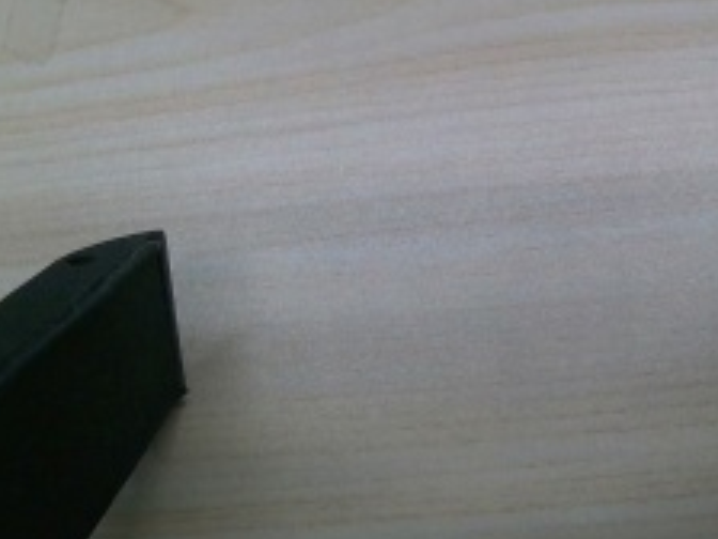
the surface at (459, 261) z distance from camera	10.8 cm
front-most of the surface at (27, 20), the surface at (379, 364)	the surface at (379, 364)
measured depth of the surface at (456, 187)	11.2 cm
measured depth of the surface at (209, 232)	11.4 cm
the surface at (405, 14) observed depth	12.7 cm
